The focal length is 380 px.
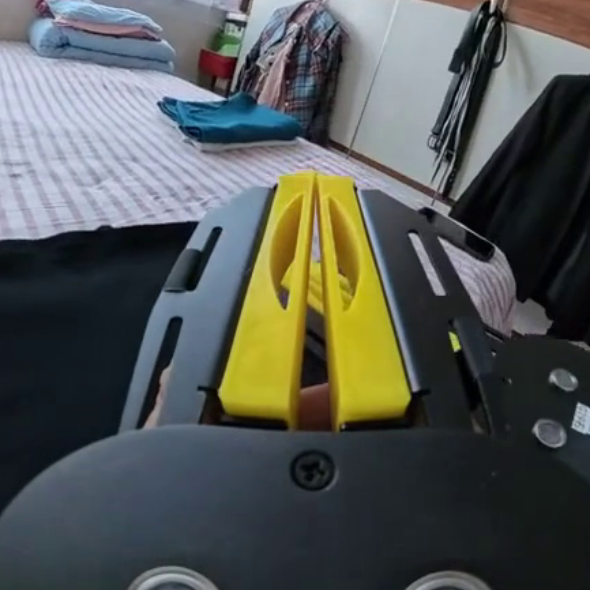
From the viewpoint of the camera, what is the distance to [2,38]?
1.50 metres

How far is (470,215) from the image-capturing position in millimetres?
1624

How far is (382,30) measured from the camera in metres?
1.74

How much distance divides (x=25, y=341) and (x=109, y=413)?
0.14 metres

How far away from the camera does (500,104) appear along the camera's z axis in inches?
59.51

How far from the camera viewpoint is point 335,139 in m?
2.18

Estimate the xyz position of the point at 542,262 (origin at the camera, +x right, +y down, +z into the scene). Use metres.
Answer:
(1.085, -0.079, 1.492)

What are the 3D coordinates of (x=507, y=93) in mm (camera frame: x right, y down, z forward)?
(1032, -891, 1470)

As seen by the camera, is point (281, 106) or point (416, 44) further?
point (281, 106)

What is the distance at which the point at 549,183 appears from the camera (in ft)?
4.45

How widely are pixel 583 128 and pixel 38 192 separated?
1849 millimetres

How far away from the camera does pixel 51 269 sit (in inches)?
19.00

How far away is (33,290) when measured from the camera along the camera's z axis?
0.44 m

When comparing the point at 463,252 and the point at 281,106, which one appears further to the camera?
the point at 281,106

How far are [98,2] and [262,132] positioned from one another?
185.8 cm

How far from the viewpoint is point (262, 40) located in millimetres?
2051

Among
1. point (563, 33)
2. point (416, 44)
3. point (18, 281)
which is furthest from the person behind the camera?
point (416, 44)

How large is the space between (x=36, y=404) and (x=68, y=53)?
185.6cm

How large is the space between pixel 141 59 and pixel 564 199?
2217mm

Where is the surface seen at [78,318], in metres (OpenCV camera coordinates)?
(-0.267, 0.043, 0.444)

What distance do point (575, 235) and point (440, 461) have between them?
179.5cm

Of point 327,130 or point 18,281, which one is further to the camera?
point 327,130

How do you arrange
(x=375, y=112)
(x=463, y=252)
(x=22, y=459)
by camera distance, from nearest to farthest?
(x=22, y=459) < (x=463, y=252) < (x=375, y=112)
